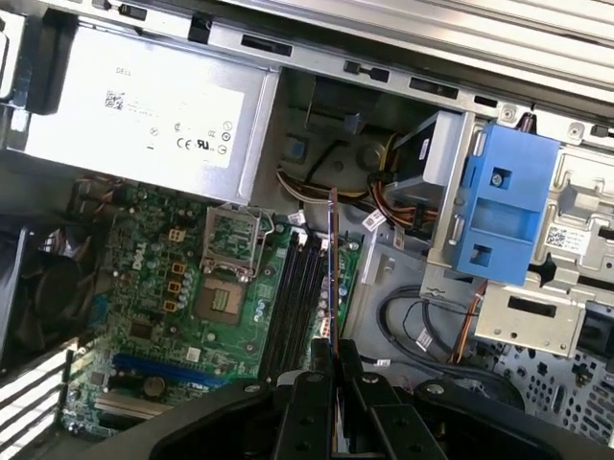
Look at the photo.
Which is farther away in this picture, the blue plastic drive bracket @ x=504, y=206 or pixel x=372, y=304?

pixel x=372, y=304

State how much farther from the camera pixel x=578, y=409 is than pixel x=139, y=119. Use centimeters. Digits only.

4.9

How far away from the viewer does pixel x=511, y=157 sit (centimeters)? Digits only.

20.3

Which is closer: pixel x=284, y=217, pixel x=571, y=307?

pixel x=571, y=307

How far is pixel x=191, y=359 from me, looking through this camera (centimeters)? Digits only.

36.3

